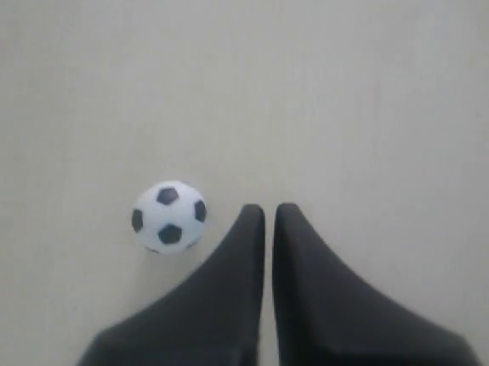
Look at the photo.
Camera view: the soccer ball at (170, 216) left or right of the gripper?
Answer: Left.
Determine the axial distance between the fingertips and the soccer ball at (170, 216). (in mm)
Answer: ~62 mm.
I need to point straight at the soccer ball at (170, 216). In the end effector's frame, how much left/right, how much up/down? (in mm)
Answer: Left by 46 mm, down by 24 mm.
